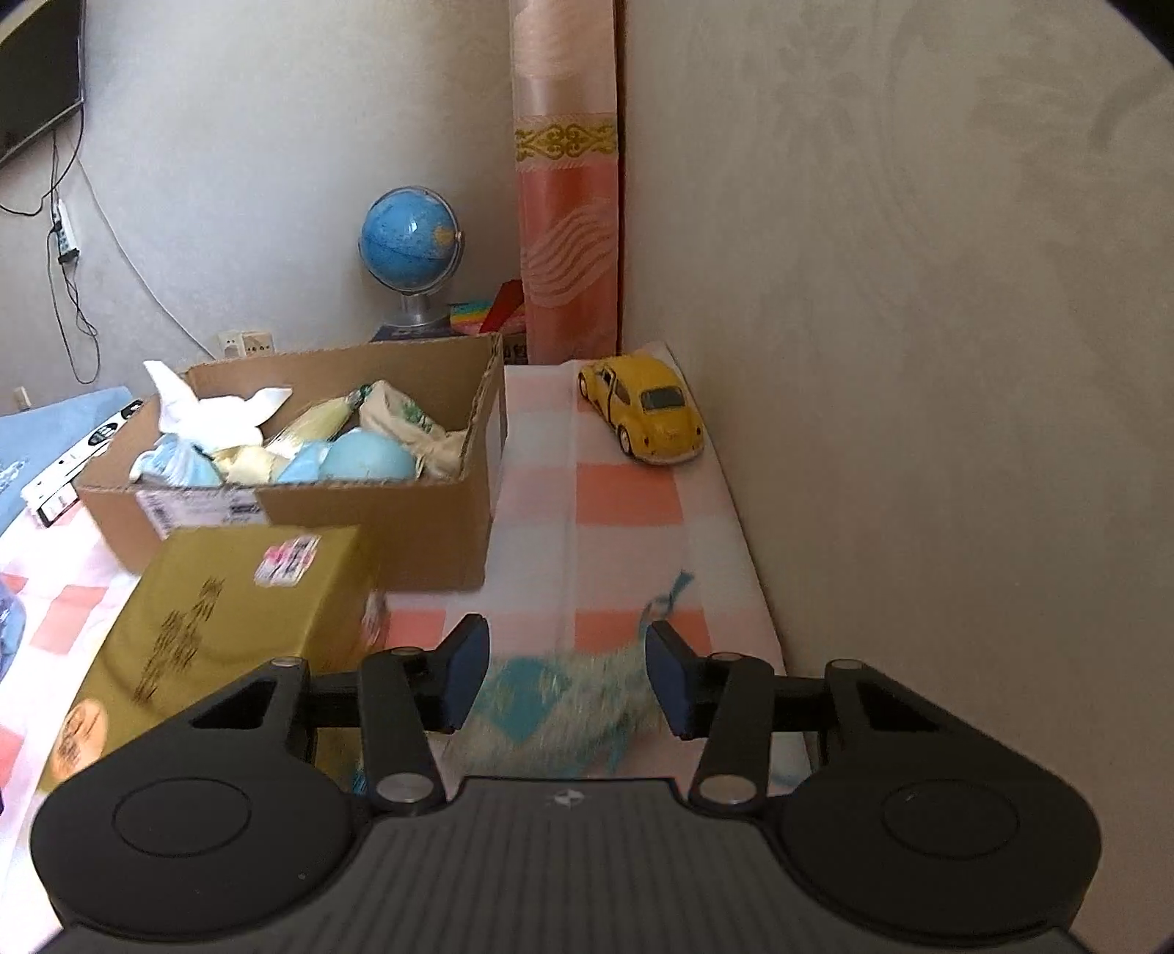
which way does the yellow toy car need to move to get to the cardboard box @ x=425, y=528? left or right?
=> Left.
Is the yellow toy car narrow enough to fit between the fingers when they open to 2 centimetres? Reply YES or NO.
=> NO.
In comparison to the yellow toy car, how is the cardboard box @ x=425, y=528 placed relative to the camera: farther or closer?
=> Closer.
